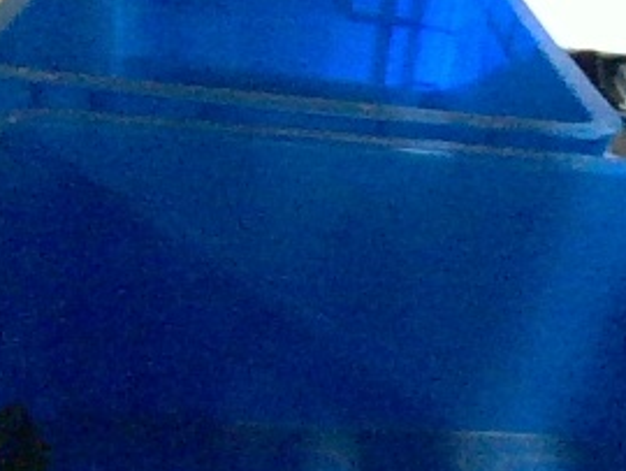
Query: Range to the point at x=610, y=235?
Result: 42.4 cm
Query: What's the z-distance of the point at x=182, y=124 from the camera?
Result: 40.0 cm
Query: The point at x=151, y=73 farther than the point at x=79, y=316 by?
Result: 40.9 cm
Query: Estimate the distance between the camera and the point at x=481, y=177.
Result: 41.0 cm
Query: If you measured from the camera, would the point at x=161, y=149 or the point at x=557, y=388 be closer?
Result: the point at x=161, y=149
